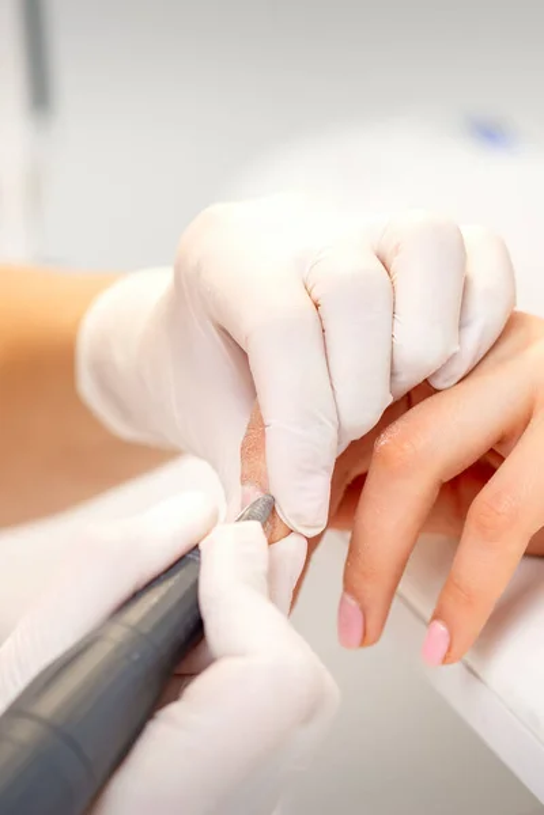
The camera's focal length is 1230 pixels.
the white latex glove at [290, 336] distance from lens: 336 mm
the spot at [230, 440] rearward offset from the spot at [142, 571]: 76 mm
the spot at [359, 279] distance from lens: 336 mm
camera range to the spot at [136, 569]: 295 mm
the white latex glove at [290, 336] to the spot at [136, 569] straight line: 80 mm
